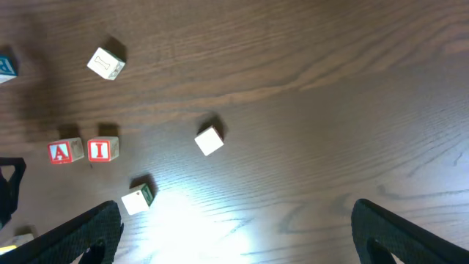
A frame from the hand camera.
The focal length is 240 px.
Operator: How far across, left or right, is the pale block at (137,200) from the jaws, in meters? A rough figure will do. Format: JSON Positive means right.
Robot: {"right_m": -0.14}
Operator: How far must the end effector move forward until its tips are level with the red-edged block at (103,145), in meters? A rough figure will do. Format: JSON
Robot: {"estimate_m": 0.21}
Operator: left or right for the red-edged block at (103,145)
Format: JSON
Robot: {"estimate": "left"}
